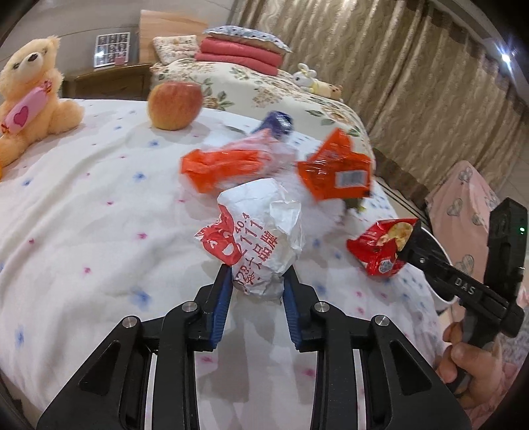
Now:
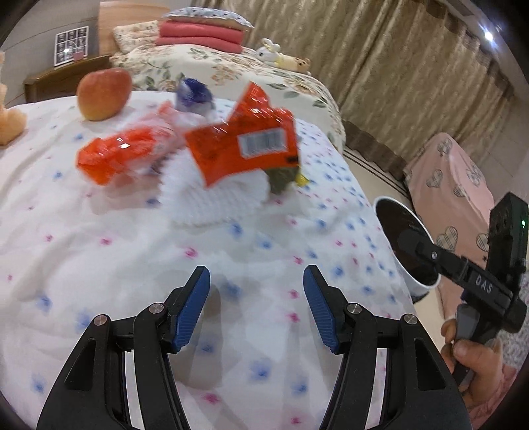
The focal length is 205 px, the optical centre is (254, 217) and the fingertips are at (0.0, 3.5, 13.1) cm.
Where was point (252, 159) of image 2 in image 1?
[341, 189]
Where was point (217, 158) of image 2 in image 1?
[324, 187]
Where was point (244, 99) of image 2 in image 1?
[333, 141]
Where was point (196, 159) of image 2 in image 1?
[307, 185]
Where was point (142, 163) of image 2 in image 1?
[246, 179]
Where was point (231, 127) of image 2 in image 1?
[330, 164]
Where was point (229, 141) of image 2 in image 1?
[331, 176]
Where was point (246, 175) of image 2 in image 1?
[332, 200]
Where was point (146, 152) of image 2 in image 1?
[252, 171]
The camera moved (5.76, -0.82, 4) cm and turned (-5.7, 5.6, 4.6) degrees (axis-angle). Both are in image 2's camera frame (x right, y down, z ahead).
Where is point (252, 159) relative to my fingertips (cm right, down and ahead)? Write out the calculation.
In image 1: (341, 189)
Lens distortion: too large to triangulate
Estimated depth ≈ 12.5 cm
Right of the camera = (x − centre x) × depth ÷ focal length = (252 − 254) × 12.5 ÷ 205 = -0.1 cm
Down from the camera = (y − centre y) × depth ÷ focal length = (159 − 217) × 12.5 ÷ 205 = -3.5 cm
From the fingertips = (right, down, depth) − fingertips = (-0.1, -3.5, 12.5) − (0.0, 3.5, 13.1) = (-0.1, -7.0, -0.6) cm
Would the fingertips close on that exact spot? no
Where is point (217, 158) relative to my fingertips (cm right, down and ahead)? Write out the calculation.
In image 1: (324, 187)
Lens distortion: small
Corrected for the turn = (324, 187) rotated by (5.7, -5.6, -4.6) degrees = (300, 162)
Parallax in x = 300 − 217 = 83 px
Pixels from centre = 300 − 254 = 46 px
Depth = (focal length × move right − pixels from centre × move ahead) ÷ parallax = (205 × 5.76 − 46 × 4) ÷ 83 = (1180.8 − 184) ÷ 83 = 996.8 ÷ 83 = 12.0 cm
Right of the camera ≈ -2.3 cm
Down from the camera ≈ -3.6 cm
From the fingertips = (right, down, depth) − fingertips = (-2.3, -3.6, 12.0) − (0.0, 3.5, 13.1) = (-2.3, -7.1, -1.1) cm
Would the fingertips close on that exact spot? no
